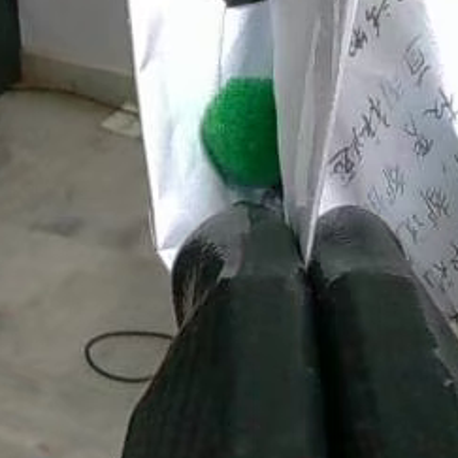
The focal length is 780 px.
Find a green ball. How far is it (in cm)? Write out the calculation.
Position in the image: (240, 115)
Opposite edges: (235, 78), (242, 185)
Span in the image = sqrt((242 - 235)^2 + (185 - 78)^2) = 107 px
Actual span: about 1.7 cm
Depth = focal length * actual span / span in the image = 780 * 1.7 / 107 = 12.4 cm
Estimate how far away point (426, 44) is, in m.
0.109
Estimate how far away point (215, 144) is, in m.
0.119
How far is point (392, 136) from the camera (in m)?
0.114
